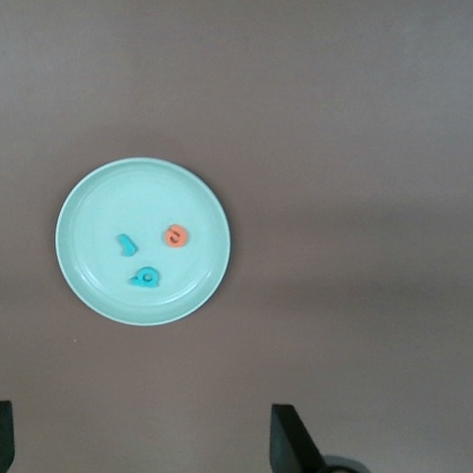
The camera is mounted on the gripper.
(1) Is the gripper's aim off the green plate at (195, 287) by no more than 3cm?
Solution: No
(2) Along the approach direction, how far is the green plate at (195, 287) past the fingertips in centimetres?
Solution: 36.3
